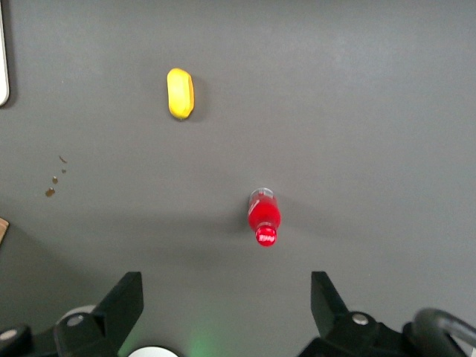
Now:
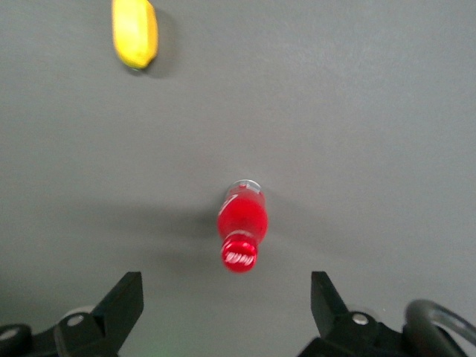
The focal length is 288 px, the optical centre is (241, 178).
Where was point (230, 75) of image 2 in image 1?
[247, 116]
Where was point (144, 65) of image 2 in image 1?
[187, 115]
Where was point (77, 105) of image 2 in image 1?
[140, 145]
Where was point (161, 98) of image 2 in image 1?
[199, 136]
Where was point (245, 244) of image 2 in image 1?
[268, 230]
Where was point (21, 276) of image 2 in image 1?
[105, 268]
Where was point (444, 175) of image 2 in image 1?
[405, 175]
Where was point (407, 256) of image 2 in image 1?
[384, 236]
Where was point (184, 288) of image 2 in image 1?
[223, 270]
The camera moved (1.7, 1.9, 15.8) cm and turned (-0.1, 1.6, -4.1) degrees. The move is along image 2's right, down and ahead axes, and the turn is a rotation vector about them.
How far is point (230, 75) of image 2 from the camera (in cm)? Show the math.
In image 1: (247, 116)
Lens distortion: small
With the camera's turn undone = (247, 116) rotated by (0.1, -1.6, 4.1) degrees = (243, 116)
Parallax in y = 116 - 75 = 41 px
Pixels from centre = 116 - 178 = -62 px
Depth = (focal length × move down - pixels from centre × move ahead) / parallax = (288 × 1.9 - (-62) × 15.8) / 41 = (547.2 - (-979.6)) / 41 = 1526.8 / 41 = 37.2 cm
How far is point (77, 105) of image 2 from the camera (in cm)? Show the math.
In image 1: (140, 145)
Lens distortion: small
With the camera's turn undone = (140, 145) rotated by (0.1, -1.6, 4.1) degrees = (134, 137)
Parallax in x = 134 - 77 = 57 px
Pixels from centre = 134 - 241 = -107 px
Depth = (focal length × move right - pixels from centre × move ahead) / parallax = (288 × 1.7 - (-107) × 15.8) / 57 = (489.6 - (-1690.6)) / 57 = 2180.2 / 57 = 38.2 cm
